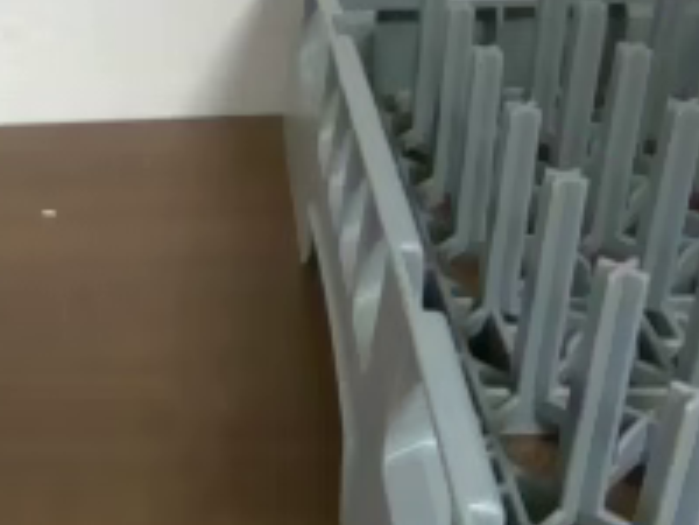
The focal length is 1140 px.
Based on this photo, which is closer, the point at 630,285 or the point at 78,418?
the point at 630,285

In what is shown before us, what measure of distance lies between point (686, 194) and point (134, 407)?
0.720 ft

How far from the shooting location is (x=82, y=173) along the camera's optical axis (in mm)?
548

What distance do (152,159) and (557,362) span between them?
257 mm

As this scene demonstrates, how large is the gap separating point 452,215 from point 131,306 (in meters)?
0.14

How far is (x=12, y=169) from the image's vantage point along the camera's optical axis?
54.5 cm

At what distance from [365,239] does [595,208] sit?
210 millimetres

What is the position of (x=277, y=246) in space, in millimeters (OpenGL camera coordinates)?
(-33, 7, -492)

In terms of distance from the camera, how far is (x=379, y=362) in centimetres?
28.7

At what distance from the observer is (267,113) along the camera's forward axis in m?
0.61

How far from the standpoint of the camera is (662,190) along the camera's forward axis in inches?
17.81

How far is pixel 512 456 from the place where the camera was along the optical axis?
378 millimetres

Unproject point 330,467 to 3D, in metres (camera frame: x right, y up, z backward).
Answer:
(-0.008, -0.065, -0.370)

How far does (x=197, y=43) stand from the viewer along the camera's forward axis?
59.1 centimetres

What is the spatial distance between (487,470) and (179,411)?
0.19 metres

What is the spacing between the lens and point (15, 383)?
0.40 m

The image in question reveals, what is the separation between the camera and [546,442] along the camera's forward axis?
1.259 ft

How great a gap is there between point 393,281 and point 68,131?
35.3cm

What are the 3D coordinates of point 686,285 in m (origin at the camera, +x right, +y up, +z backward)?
(0.127, -0.009, -0.479)
